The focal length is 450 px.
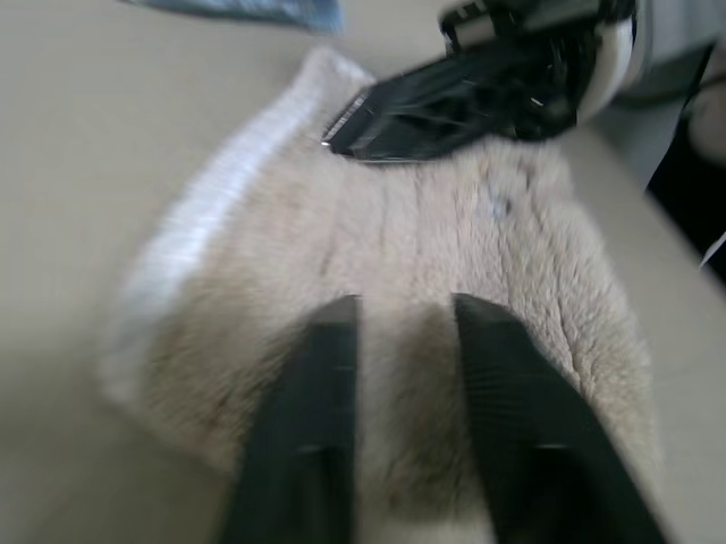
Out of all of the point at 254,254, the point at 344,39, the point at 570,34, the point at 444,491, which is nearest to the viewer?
the point at 444,491

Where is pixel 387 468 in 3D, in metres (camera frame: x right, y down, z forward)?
(0.004, 0.036, 0.081)

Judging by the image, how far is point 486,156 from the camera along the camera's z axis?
18.2cm

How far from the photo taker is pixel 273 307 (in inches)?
4.05

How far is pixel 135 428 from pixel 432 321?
67 mm

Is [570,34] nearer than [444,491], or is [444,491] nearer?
[444,491]

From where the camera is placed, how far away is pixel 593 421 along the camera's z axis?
0.07 m

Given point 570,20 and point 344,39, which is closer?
point 570,20

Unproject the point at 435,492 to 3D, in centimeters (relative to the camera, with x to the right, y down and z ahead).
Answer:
(1.3, 3.9, 8.0)

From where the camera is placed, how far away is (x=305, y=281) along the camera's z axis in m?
0.11

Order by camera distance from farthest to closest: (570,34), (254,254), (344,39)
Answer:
(344,39) → (570,34) → (254,254)

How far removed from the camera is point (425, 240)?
0.14 meters

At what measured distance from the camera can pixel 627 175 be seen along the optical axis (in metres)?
0.21

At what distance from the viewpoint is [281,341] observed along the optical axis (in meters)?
0.09

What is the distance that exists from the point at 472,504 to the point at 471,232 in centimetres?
8.6

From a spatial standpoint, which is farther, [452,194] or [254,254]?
[452,194]

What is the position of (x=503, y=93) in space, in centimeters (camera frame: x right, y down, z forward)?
(5.1, -6.7, 16.4)

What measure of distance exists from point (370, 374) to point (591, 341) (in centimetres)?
5.7

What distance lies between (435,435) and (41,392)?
0.282 ft

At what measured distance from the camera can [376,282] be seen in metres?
0.12

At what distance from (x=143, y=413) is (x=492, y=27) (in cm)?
16.2

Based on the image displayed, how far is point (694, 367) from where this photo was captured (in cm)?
12.8

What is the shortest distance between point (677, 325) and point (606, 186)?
80mm
